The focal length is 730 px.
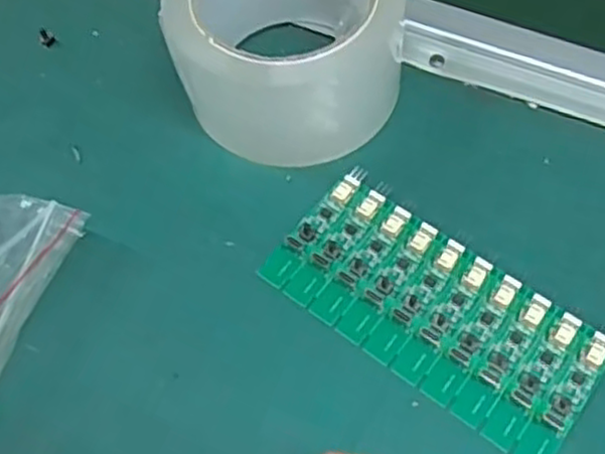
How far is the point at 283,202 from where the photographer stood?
0.34 metres

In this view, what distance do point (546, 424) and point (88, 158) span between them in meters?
0.24

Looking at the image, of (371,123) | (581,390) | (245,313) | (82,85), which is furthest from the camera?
(82,85)

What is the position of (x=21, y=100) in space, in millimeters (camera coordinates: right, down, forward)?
(-140, -64, 375)

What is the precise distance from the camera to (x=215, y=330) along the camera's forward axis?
0.31 meters

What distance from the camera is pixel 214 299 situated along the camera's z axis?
12.35 inches

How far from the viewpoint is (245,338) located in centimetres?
30.4

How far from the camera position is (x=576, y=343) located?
28.9cm

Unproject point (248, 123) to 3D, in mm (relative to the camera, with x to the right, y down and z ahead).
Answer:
(-24, -47, 333)

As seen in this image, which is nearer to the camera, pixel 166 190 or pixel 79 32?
pixel 166 190

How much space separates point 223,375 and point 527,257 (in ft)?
0.45

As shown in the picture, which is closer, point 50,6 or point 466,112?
point 466,112

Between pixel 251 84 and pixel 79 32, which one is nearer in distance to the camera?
pixel 251 84

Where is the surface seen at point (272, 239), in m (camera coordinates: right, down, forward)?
(-0.013, 0.005, 0.326)

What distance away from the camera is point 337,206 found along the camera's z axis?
1.079 ft

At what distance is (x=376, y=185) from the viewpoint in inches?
13.05

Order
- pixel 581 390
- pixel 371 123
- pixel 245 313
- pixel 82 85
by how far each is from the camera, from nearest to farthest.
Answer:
1. pixel 581 390
2. pixel 245 313
3. pixel 371 123
4. pixel 82 85

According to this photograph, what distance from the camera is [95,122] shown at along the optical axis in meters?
0.37

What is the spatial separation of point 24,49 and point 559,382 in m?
0.31

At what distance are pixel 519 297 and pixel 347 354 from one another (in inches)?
2.97

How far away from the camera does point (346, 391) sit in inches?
11.41

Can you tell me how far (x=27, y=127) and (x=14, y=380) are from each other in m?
0.13

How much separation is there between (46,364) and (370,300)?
0.13 m
